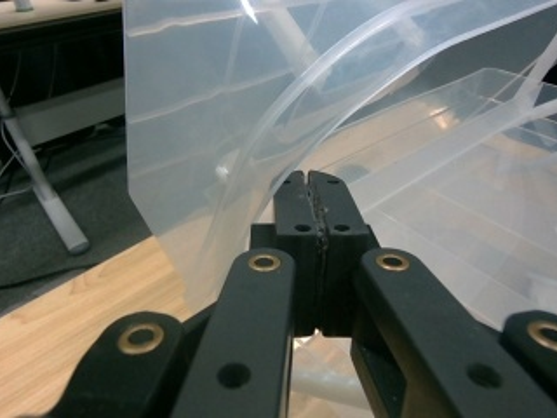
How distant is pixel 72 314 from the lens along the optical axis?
344 millimetres

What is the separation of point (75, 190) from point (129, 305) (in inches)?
56.75

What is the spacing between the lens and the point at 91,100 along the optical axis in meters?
1.472

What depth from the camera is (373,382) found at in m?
0.074

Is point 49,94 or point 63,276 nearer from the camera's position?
point 63,276

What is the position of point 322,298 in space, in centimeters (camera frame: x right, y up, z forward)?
(1.1, -2.1, 9.0)

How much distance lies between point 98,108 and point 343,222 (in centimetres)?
165.2

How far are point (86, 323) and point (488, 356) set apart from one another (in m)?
0.357

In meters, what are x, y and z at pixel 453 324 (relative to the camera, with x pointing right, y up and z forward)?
(0.028, -0.019, 0.060)

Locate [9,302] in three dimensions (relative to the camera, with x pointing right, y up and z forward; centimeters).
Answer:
(-82.7, -28.7, 115.3)

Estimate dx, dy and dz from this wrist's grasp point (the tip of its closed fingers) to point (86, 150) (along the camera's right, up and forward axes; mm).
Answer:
(-945, 286, 1718)

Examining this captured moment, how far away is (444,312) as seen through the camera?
2.49 inches

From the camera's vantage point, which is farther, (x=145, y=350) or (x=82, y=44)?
(x=82, y=44)

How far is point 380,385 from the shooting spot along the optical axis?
0.237 ft

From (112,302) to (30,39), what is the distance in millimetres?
743

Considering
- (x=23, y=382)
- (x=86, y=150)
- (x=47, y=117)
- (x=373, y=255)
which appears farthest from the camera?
(x=86, y=150)

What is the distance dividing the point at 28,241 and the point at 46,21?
0.837m

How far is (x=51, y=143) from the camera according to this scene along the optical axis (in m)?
1.805

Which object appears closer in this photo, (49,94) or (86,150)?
(49,94)

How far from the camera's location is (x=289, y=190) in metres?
0.115

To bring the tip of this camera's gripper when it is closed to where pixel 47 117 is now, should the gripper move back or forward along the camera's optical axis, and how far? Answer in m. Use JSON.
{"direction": "forward", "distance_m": 1.279}

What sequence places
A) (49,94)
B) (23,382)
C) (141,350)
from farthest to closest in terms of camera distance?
(49,94)
(23,382)
(141,350)

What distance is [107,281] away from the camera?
1.225 ft

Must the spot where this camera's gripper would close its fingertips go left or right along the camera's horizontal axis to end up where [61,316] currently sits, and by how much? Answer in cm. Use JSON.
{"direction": "left", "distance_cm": 20.8}

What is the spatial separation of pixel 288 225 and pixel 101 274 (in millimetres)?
348

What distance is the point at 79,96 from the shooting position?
4.739 ft

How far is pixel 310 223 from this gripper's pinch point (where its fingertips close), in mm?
21
